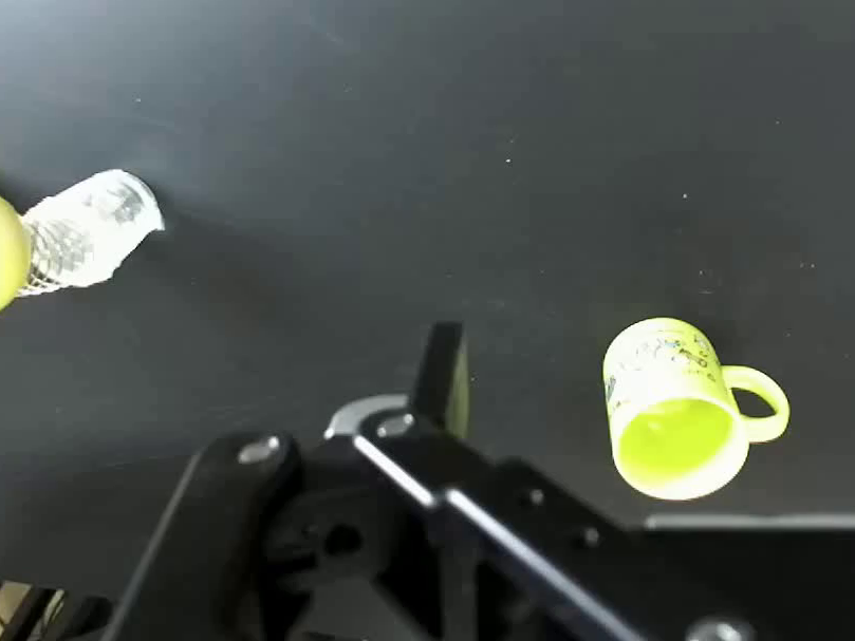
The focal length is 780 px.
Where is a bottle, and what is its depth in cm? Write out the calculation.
Location: (90, 225)
Edge pixels: (60, 192), (104, 281)
Size in the image = √((104 - 60)² + (281 - 192)²) = 99 px
Actual size ≈ 5.8 cm
Depth = focal length · actual size / size in the image = 780 · 5.8 / 99 = 45.7 cm
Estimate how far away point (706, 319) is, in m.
0.566
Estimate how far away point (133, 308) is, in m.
0.562
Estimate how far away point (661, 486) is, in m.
0.517
